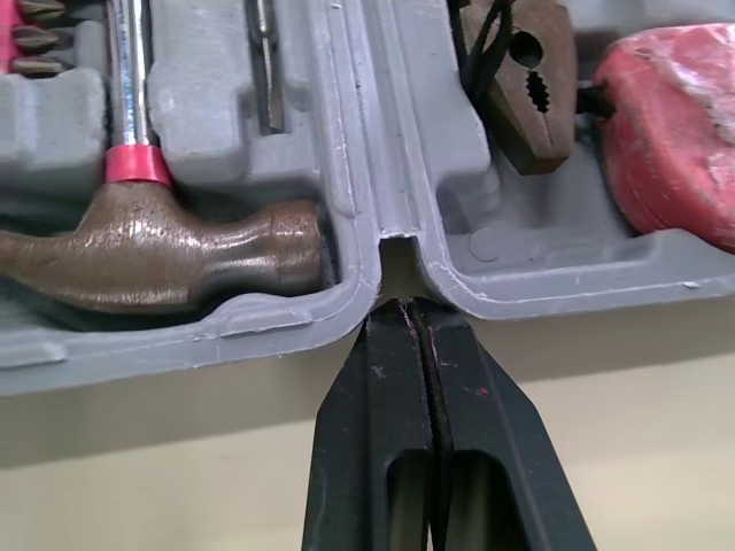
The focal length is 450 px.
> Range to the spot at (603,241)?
0.098 meters.
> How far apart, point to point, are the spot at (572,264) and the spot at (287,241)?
0.061 meters.
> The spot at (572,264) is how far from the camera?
0.095 meters.
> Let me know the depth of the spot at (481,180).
0.097 meters.
